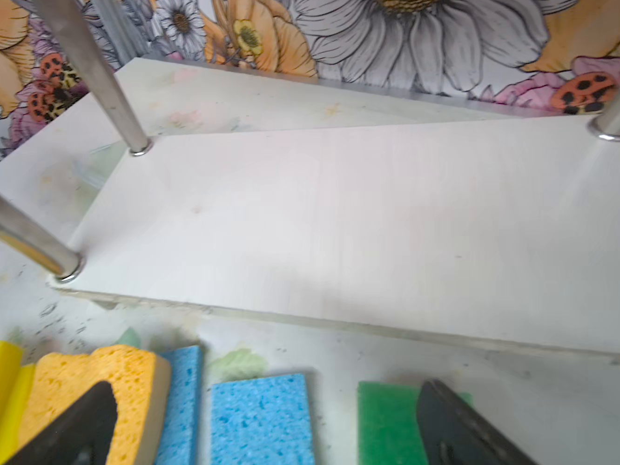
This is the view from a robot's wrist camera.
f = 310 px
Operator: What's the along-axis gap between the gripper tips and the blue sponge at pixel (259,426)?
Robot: About 80 mm
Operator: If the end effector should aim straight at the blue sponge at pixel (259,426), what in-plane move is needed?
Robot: 3 mm left, 143 mm down
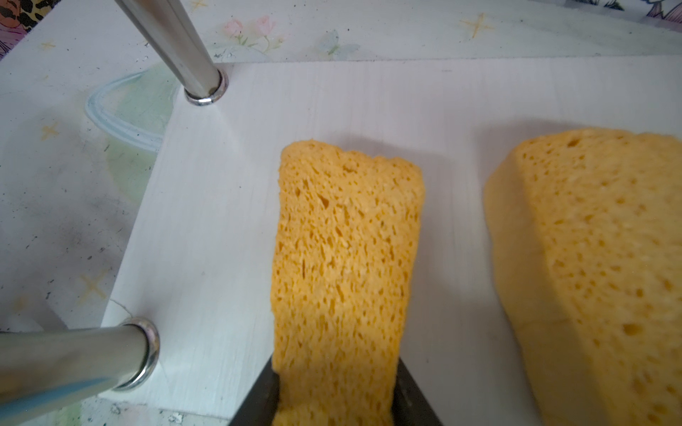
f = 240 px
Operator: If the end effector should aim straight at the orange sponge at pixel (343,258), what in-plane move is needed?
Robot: 4 mm right, 45 mm up
